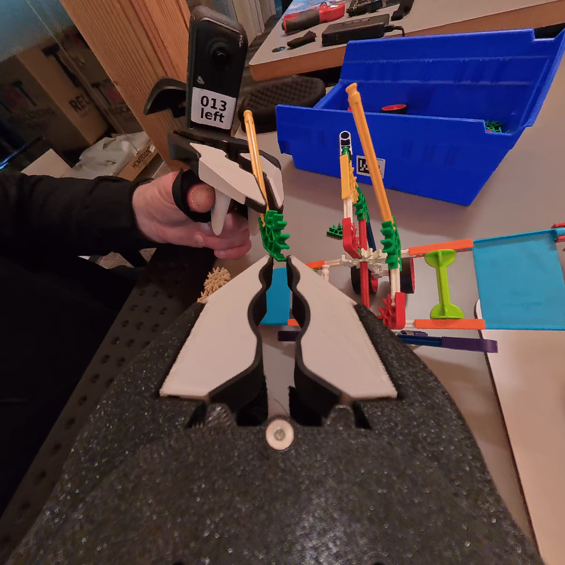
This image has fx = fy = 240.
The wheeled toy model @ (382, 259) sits 6.8 in from the camera.
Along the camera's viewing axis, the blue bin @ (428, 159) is 10.8 in out.
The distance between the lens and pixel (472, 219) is 11.2 in.
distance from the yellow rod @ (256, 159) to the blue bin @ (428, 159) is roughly 9.0 in
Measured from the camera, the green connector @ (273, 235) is 5.5 in away.
